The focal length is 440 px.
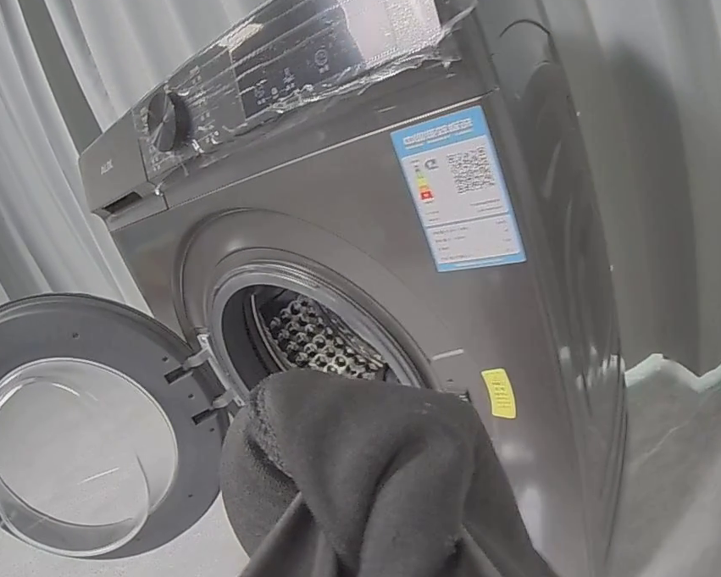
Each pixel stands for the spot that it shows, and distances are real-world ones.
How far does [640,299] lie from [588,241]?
0.50 m

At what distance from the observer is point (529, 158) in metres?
0.29

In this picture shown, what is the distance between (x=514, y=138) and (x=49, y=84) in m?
1.70

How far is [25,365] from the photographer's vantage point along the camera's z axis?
1.721 feet

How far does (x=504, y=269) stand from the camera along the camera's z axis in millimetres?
304

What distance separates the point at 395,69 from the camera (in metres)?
0.26

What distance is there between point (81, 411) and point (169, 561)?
59.4 cm

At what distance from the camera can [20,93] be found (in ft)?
4.55

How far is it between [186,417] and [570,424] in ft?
1.69

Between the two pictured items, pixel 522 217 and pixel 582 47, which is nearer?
pixel 522 217

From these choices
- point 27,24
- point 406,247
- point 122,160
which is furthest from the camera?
point 27,24

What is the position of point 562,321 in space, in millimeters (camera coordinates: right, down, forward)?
(156, 28, 324)

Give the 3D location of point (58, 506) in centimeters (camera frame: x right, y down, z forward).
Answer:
(-47.8, 35.9, 58.6)

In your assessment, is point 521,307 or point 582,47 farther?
point 582,47

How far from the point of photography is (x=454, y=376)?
394 mm

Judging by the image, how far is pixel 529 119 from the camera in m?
0.31

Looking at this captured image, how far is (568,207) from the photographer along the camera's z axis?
1.266ft

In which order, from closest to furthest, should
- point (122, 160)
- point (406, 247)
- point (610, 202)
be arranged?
1. point (406, 247)
2. point (122, 160)
3. point (610, 202)

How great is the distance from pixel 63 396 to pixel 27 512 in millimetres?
235

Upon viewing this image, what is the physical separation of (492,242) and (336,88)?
15.2cm

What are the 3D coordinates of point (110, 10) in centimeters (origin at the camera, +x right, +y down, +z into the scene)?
(-78.8, -85.1, 109.5)

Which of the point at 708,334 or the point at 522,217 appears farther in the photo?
the point at 708,334

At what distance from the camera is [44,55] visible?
4.042 feet
